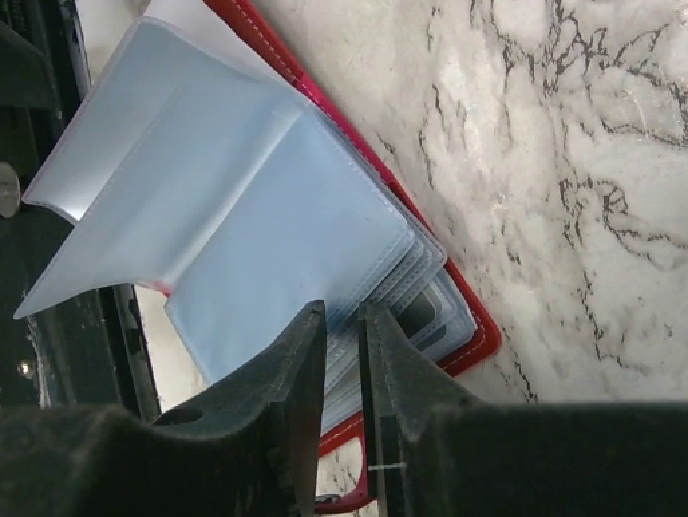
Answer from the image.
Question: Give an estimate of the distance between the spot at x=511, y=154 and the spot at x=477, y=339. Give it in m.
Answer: 0.052 m.

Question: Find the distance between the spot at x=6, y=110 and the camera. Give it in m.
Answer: 0.280 m.

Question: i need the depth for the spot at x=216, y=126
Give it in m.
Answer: 0.159 m.

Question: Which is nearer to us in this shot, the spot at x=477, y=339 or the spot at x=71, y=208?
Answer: The spot at x=477, y=339.

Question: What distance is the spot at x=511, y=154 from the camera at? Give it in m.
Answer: 0.140 m.

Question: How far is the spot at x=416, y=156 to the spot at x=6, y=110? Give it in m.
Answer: 0.241 m.

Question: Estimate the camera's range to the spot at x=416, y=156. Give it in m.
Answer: 0.156 m.

